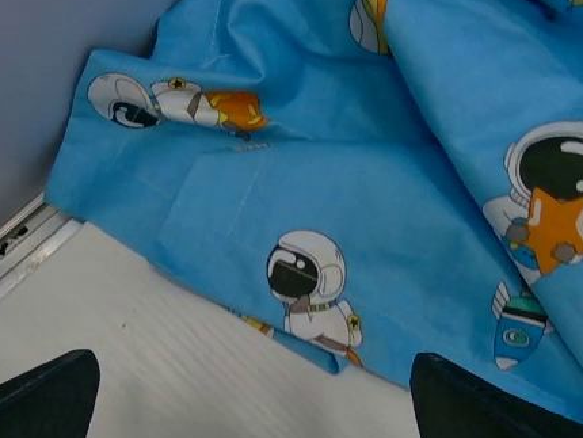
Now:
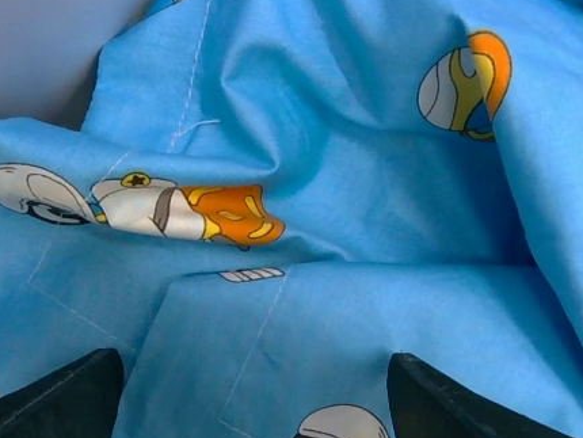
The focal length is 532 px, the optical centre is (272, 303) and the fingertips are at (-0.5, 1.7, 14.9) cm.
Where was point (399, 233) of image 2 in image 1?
[352, 128]
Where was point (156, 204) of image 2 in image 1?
[190, 101]
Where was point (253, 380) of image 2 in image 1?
[249, 211]
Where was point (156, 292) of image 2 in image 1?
[189, 163]
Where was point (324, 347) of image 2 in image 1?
[295, 191]
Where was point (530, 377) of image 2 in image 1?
[437, 209]
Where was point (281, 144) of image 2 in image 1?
[266, 65]
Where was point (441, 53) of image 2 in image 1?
out of view
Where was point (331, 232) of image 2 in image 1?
[303, 126]
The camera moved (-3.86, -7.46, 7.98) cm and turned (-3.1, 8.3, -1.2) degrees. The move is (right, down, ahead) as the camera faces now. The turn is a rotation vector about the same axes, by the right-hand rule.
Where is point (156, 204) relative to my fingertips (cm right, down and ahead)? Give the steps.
Same point in image 1: (190, 101)
Lens distortion: small
With the camera's turn undone = (190, 101) rotated by (3.1, -8.3, 1.2) degrees = (111, 57)
Shift in y = 57 − 204 = -147 px
Pixels from centre = 57 − 303 = -246 px
Depth = (focal length × move down − pixels from centre × move ahead) ÷ shift = (532 × (-7.46) − (-246) × 7.98) ÷ (-147) = (-3968.72 − (-1963.08)) ÷ (-147) = -2005.64 ÷ (-147) = 13.6 cm
Right of the camera = (x − centre x) × depth ÷ focal length = (156 − 272) × 13.6 ÷ 532 = -3.0 cm
Down from the camera = (y − centre y) × depth ÷ focal length = (204 − 303) × 13.6 ÷ 532 = -2.5 cm
Offset = (right, down, depth) − fingertips = (-3.0, -2.5, 13.6) − (-0.5, 1.7, 14.9) = (-2.5, -4.2, -1.3) cm
Would closing now pinch that exact spot? no
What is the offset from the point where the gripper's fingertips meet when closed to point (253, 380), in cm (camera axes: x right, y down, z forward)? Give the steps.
Same point in image 1: (249, 211)
Lens distortion: small
With the camera's turn undone = (249, 211) rotated by (3.1, -8.3, 1.2) degrees = (172, 178)
Shift in y = 178 − 380 = -202 px
Pixels from centre = 178 − 303 = -125 px
Depth = (focal length × move down − pixels from centre × move ahead) ÷ shift = (532 × (-7.46) − (-125) × 7.98) ÷ (-202) = (-3968.72 − (-997.5)) ÷ (-202) = -2971.22 ÷ (-202) = 14.7 cm
Right of the camera = (x − centre x) × depth ÷ focal length = (253 − 272) × 14.7 ÷ 532 = -0.5 cm
Down from the camera = (y − centre y) × depth ÷ focal length = (380 − 303) × 14.7 ÷ 532 = 2.1 cm
Offset = (right, down, depth) − fingertips = (-0.5, 2.1, 14.7) − (-0.5, 1.7, 14.9) = (0.0, 0.4, -0.2) cm
Would closing now pinch that exact spot? yes
